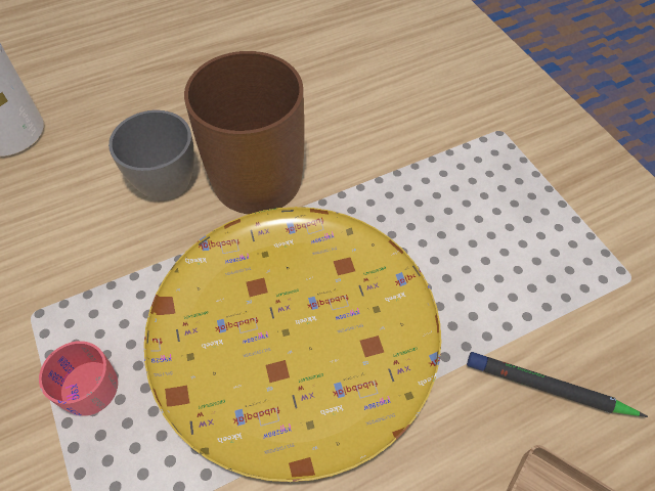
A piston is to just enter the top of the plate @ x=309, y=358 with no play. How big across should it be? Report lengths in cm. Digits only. 24.8
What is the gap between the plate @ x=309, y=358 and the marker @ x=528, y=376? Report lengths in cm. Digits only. 2.5
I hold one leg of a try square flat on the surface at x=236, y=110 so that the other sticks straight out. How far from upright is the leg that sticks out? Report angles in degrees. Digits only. 88
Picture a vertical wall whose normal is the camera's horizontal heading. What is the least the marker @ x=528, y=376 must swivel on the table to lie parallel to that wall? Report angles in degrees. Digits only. 20
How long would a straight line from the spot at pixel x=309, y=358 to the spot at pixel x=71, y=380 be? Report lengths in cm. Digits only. 19.8
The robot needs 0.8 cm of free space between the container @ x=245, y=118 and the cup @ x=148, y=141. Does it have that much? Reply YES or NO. NO
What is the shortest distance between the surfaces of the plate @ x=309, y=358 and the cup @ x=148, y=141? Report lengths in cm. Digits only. 6.1
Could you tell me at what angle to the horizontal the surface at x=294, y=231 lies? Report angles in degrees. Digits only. 14
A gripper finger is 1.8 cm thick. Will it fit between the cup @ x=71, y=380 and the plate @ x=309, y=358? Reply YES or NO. YES
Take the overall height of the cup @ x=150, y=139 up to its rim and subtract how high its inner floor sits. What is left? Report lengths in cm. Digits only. 6.1
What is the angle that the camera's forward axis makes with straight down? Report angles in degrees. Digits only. 33
